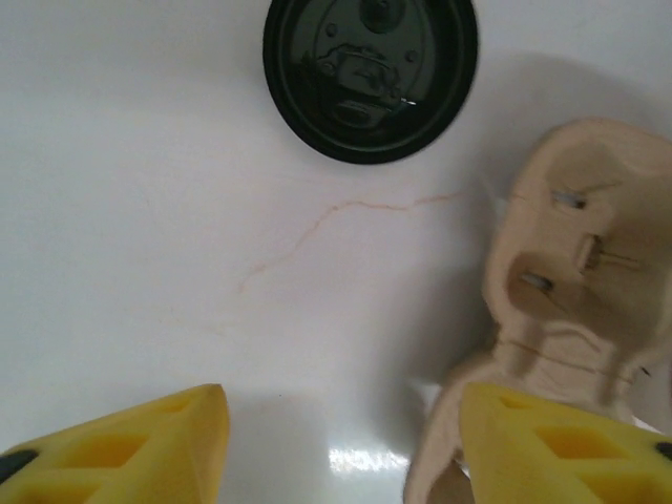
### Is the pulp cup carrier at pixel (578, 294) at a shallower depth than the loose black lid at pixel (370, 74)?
No.

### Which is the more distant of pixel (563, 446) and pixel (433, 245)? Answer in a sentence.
Pixel (433, 245), it's more distant.

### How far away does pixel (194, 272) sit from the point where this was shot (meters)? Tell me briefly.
Approximately 0.206 m.

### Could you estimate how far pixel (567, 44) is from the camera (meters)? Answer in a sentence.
That's 0.219 m.

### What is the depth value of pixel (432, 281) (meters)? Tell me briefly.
Maybe 0.223 m.

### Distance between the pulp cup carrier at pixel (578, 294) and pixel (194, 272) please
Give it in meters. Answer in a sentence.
It's about 0.198 m.

